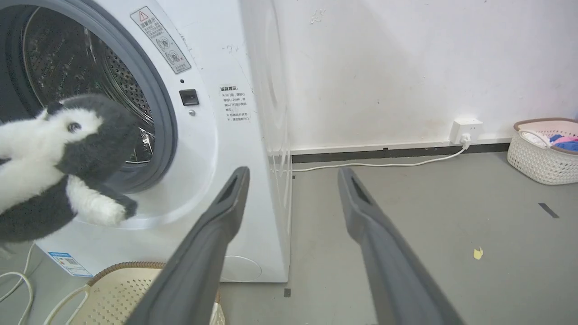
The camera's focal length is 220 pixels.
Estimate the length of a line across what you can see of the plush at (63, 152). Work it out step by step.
Physical size: about 14.0 cm
Edges: (53, 102), (76, 216)
Size in the image = sqrt((76 - 53)^2 + (216 - 102)^2) = 116 px
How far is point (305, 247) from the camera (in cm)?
63.6
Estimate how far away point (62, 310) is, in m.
0.530
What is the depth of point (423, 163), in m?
0.876
